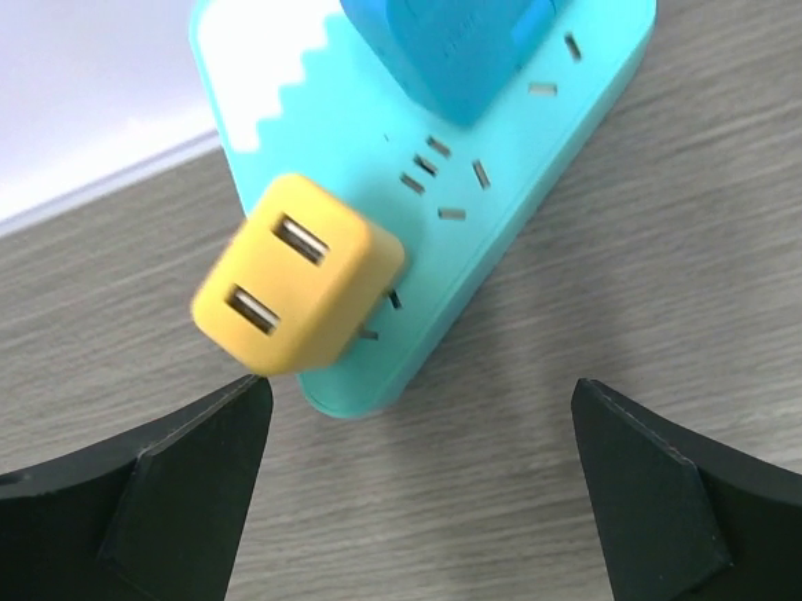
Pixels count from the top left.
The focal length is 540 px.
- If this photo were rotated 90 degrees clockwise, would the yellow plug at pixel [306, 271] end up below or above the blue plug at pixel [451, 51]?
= above
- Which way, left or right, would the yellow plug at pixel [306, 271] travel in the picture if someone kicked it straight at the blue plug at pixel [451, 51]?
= right
